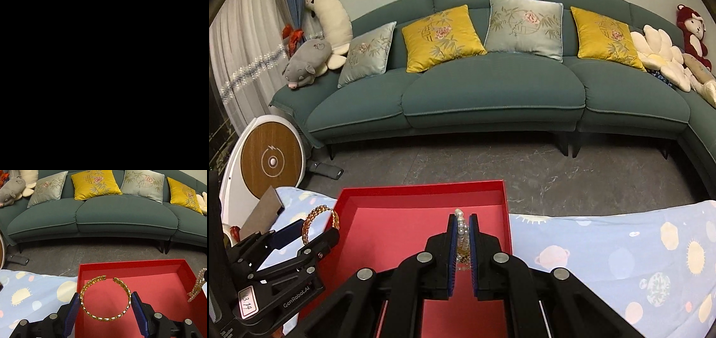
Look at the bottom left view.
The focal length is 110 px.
(1) Judging from the image, how far is the spot at (91,308) from the blue cloth seen at (18,301)?
a) 43 cm
b) 28 cm
c) 12 cm
d) 18 cm
Solution: d
(2) Tell me if the green sofa seen at (106,217) is nearer to the camera than 100 cm.
a) No
b) Yes
Solution: b
(3) I need the actual distance from the green sofa seen at (106,217) to the spot at (28,210), not the on-screen one.
a) 40 cm
b) 21 cm
c) 144 cm
d) 76 cm
Solution: d
(4) Depth to the spot at (78,248), please.
a) 964 cm
b) 205 cm
c) 94 cm
d) 444 cm
Solution: c
